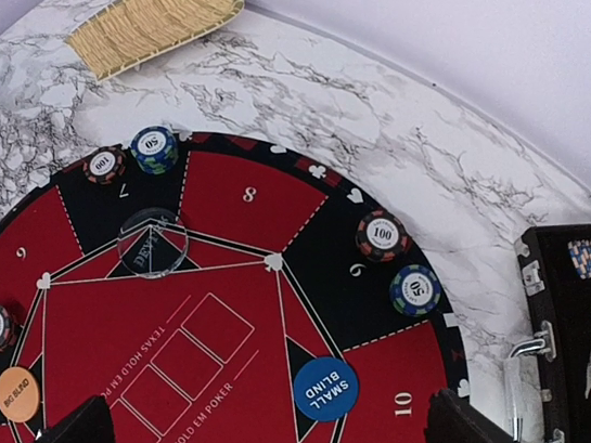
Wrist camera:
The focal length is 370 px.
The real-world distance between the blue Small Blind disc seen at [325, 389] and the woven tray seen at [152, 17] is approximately 47.6 cm.
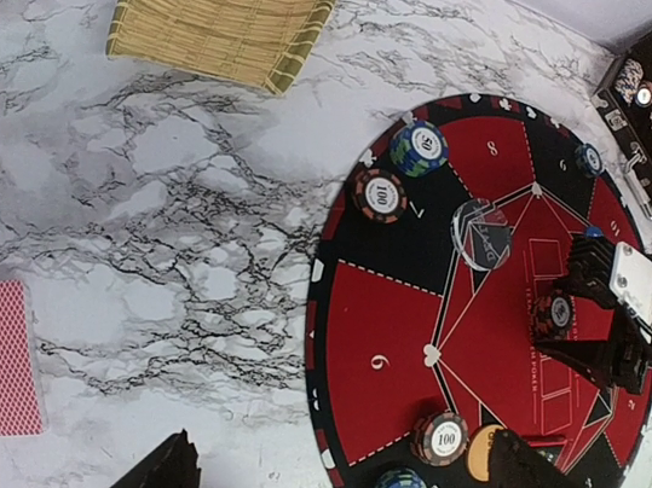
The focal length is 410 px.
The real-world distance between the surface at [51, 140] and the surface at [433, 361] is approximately 31.3 cm.
